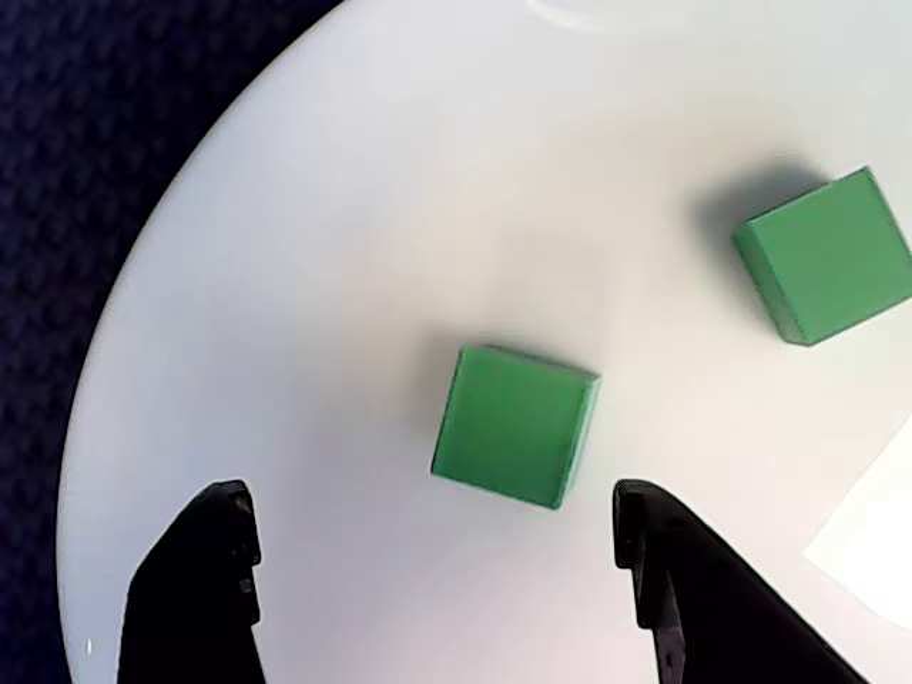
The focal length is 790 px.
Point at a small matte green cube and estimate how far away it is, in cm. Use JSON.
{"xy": [515, 428], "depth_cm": 12.1}
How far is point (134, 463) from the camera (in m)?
0.136
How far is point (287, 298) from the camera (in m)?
0.138
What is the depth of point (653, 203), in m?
0.132
